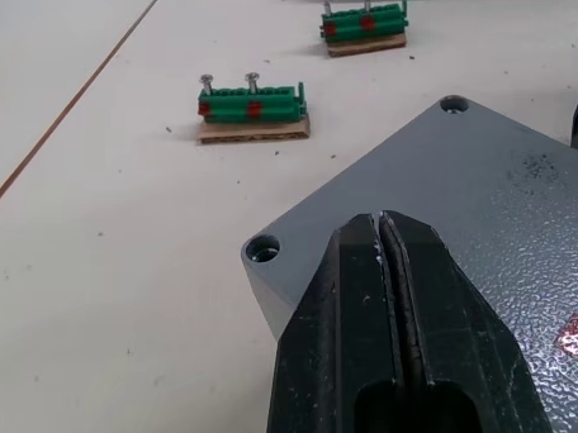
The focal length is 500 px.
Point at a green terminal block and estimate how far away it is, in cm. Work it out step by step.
Pixel: (254, 104)
Endpoints: (199, 97), (303, 97)
Apparent size = 303 - 199 = 104 px
Real size ≈ 4.7 cm
Depth = focal length · real size / apparent size = 500 · 4.7 / 104 = 22.6 cm
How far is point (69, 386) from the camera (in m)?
0.152
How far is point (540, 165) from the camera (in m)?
0.125
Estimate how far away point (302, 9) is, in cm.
31.8
